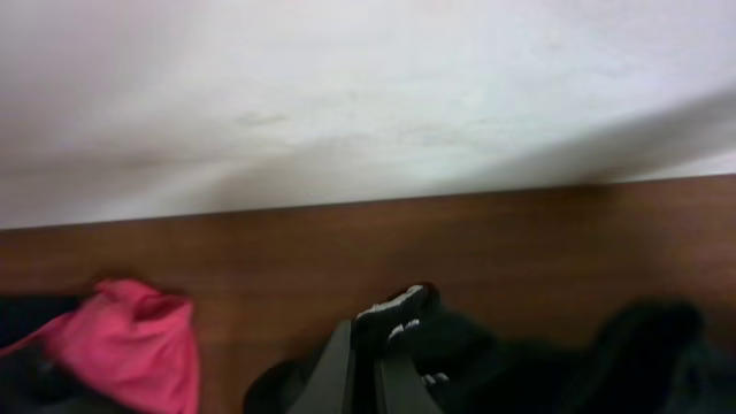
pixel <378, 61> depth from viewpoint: 10 in.
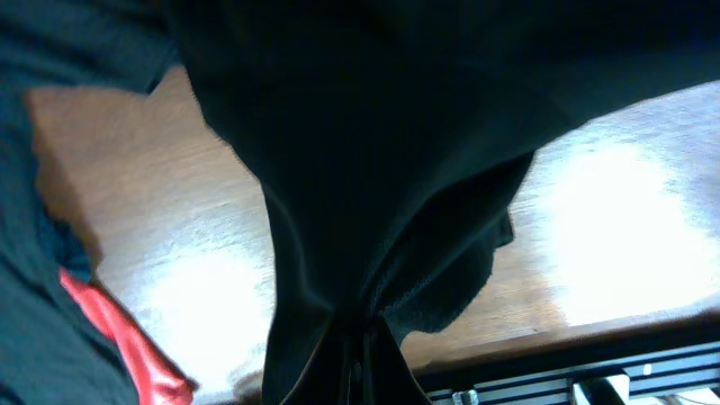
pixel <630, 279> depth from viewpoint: 11 in.
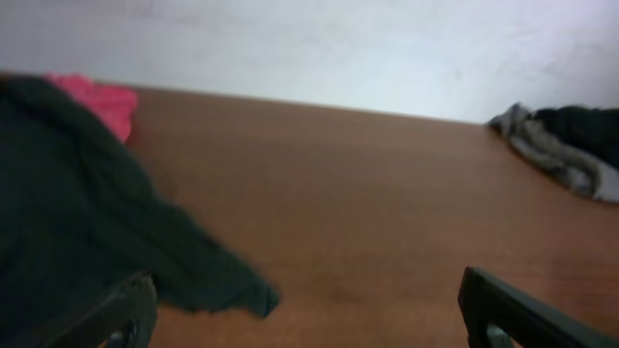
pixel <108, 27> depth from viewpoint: 19 in.
